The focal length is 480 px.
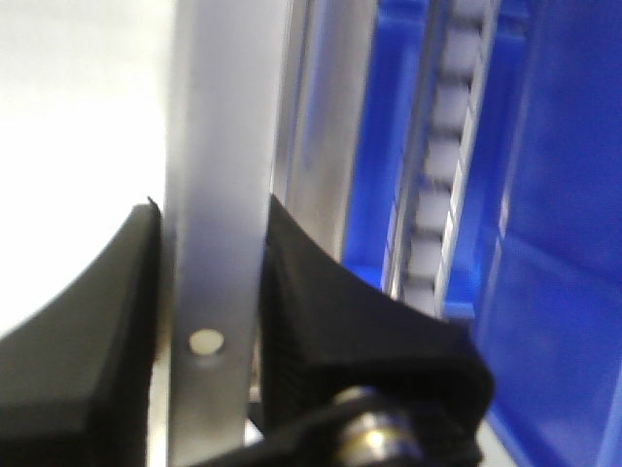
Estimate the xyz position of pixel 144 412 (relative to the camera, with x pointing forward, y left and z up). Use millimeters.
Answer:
(87, 30, -36)

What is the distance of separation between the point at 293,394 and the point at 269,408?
0.091 feet

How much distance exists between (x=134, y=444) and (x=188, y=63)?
65mm

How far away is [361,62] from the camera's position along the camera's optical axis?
0.264 m

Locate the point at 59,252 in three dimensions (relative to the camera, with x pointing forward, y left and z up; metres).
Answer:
(0.316, 0.163, -0.025)

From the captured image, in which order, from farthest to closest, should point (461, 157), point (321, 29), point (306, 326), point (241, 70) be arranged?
1. point (461, 157)
2. point (321, 29)
3. point (241, 70)
4. point (306, 326)

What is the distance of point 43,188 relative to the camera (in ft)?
1.034

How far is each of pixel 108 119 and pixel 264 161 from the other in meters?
0.245

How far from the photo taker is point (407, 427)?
0.189 ft

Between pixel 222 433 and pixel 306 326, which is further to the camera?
pixel 222 433

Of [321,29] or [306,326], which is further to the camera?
[321,29]

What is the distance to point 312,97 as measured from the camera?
0.261m

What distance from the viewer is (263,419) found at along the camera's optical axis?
0.099 metres

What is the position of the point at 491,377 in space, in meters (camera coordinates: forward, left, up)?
(0.064, -0.024, -0.022)

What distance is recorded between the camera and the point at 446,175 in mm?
323

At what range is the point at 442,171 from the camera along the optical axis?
1.056 feet

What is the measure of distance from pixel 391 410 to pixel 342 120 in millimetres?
223

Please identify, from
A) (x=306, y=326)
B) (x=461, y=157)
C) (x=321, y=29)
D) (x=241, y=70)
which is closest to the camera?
(x=306, y=326)

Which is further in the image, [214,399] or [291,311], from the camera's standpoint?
[214,399]

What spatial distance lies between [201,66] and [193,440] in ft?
0.246

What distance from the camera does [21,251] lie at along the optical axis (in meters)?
0.318

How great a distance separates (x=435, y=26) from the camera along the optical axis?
303 millimetres
